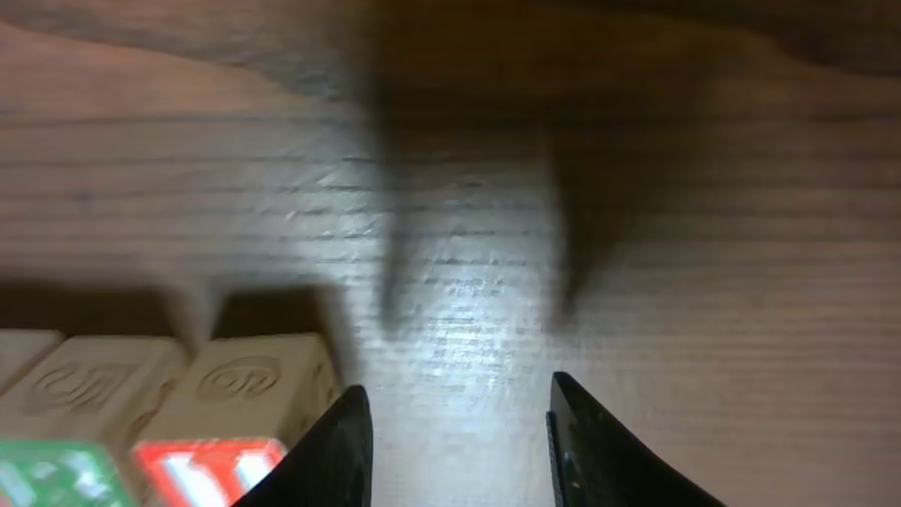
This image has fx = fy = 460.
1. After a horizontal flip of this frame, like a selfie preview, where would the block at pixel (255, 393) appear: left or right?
right
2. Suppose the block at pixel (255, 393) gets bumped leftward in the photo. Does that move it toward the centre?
no
